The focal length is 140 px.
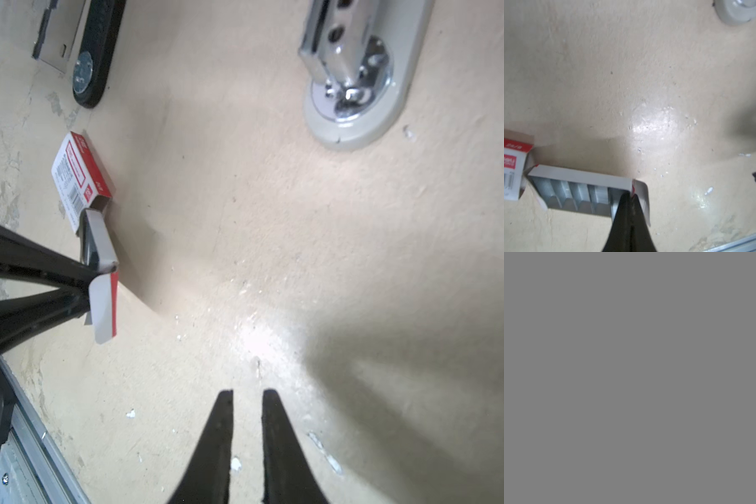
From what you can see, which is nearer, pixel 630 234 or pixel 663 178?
pixel 630 234

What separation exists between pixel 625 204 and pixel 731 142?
113 mm

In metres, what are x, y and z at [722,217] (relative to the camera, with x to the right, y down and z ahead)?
(0.113, 0.105, 0.178)

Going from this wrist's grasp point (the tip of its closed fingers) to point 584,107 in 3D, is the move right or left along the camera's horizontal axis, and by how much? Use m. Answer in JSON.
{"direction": "left", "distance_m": 0.029}

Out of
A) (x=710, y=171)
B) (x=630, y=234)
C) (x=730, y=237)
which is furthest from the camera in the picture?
(x=730, y=237)

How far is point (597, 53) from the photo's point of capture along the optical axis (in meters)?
0.085

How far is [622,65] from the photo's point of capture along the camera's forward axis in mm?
90

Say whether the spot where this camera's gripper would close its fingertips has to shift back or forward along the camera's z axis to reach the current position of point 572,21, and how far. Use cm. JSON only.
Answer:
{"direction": "back", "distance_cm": 1.9}

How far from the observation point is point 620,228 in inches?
2.61

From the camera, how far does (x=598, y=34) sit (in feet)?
0.266

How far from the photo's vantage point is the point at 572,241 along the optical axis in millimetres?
144

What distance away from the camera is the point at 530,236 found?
13.1 centimetres

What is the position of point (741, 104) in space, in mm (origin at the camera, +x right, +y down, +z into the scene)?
(94, -17, 119)

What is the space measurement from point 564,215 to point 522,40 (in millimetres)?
131

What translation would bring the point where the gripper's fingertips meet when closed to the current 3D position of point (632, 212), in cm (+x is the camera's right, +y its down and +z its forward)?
(0.3, -0.5, -1.9)

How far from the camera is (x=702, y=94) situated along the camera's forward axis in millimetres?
109

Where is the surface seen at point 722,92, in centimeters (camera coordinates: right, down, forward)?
(7.3, -2.5, 11.1)

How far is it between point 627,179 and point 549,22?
0.094m

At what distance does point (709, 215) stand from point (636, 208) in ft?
0.463

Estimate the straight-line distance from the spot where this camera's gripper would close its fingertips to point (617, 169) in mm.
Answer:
30

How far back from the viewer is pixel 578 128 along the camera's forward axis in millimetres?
100

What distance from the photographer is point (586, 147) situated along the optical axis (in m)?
0.107

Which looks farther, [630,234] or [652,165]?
[652,165]

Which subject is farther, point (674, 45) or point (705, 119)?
point (705, 119)

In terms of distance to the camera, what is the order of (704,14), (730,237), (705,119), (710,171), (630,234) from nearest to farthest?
(630,234) → (704,14) → (705,119) → (710,171) → (730,237)

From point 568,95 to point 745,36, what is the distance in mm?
127

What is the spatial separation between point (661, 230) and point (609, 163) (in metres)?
0.110
